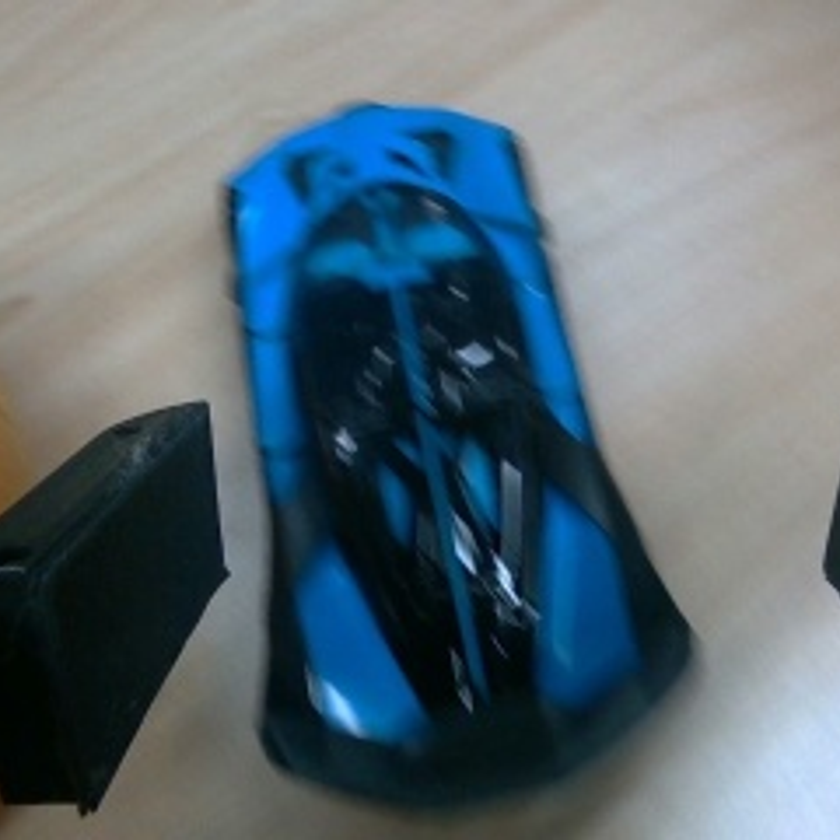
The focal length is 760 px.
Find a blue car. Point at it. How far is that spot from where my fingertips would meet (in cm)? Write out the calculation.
Where the fingertips would meet: pixel (519, 470), depth ≈ 11.4 cm
Blue car: pixel (484, 638), depth ≈ 12.4 cm
Forward = object depth - fingertip depth = 12.4 - 11.4 = 1.0 cm
Right of the fingertips ≈ -0.5 cm
Down from the fingertips ≈ 2.8 cm
Total distance = √(forward² + right² + down²) = √(1.0² + (-0.5)² + 2.8²) = 3.0 cm
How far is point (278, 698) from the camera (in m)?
0.126
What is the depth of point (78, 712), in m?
0.067
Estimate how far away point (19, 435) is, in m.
0.170
